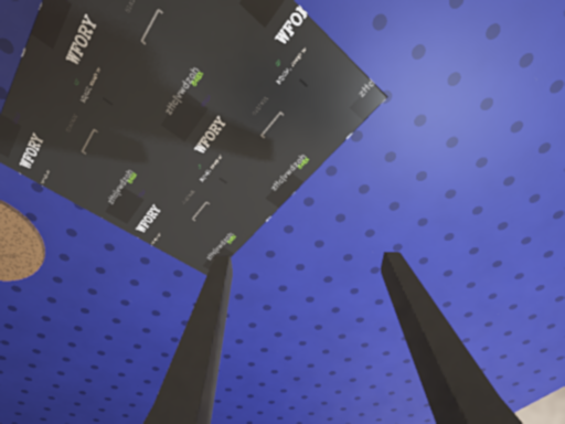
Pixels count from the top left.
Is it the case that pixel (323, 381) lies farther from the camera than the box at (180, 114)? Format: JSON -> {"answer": true}
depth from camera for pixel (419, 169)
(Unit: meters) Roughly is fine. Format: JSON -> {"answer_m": 0.27}
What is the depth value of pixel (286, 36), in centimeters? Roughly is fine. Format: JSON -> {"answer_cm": 14}
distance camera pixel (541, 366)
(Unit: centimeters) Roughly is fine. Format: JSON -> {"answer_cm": 42}
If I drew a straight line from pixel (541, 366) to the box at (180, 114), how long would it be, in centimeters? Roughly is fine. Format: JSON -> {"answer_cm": 54}
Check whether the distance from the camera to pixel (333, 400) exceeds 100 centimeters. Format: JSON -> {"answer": false}
